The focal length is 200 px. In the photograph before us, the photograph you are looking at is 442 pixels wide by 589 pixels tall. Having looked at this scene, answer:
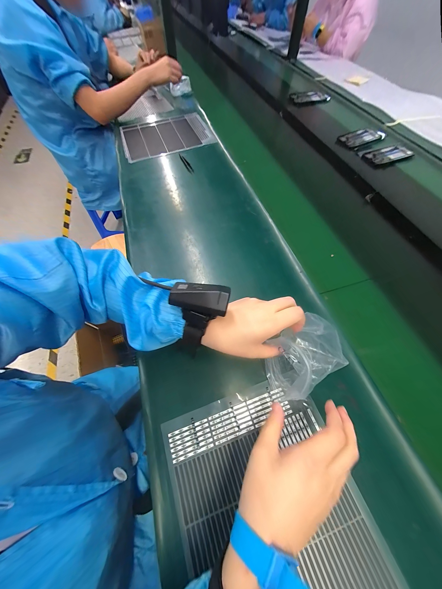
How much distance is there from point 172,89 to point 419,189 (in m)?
1.04

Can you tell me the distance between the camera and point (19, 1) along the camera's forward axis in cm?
60.6

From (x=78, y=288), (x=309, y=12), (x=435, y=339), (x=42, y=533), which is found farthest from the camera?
(x=309, y=12)

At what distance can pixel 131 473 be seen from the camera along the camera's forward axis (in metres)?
0.28

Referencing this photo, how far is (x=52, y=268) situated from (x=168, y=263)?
0.805 ft

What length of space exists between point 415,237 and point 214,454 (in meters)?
0.61

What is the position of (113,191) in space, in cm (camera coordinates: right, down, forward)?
(-54.5, -51.9, 100.5)

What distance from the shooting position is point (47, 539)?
0.17 m

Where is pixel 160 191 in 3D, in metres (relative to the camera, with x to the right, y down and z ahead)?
(-0.175, -0.296, 0.569)

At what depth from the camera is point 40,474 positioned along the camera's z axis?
6.96 inches

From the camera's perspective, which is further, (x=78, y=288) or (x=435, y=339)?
(x=435, y=339)

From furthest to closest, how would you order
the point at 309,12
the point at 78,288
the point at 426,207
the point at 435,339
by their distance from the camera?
the point at 309,12, the point at 426,207, the point at 435,339, the point at 78,288

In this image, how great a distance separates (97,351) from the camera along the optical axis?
39.72 inches

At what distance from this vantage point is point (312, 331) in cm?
32.8

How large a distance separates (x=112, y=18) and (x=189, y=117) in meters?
1.45

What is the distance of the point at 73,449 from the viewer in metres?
0.21

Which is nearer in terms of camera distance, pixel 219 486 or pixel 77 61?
pixel 219 486

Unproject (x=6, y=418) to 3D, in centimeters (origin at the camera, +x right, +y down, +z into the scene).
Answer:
(-19.1, 11.0, 17.7)

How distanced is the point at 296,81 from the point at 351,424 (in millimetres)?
1652

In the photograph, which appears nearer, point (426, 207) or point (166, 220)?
point (166, 220)

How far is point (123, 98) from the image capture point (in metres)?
0.79

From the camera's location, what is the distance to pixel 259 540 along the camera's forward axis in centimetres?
16.2

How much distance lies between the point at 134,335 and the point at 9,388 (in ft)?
0.40
